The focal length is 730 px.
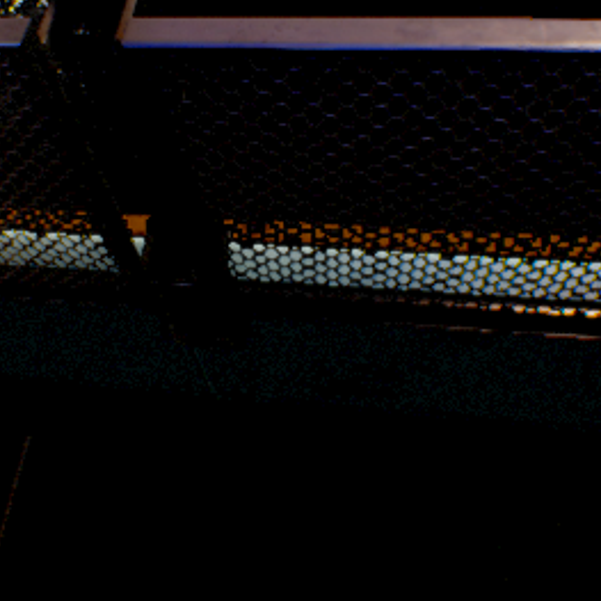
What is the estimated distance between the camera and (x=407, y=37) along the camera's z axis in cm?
123

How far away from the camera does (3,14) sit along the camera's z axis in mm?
4957

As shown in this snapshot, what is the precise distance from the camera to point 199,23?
1266 mm

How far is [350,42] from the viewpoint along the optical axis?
123cm

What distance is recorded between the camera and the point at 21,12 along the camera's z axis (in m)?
4.96

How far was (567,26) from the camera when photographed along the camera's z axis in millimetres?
1223

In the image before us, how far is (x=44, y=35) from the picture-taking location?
1.37 metres

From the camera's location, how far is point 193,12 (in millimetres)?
4872
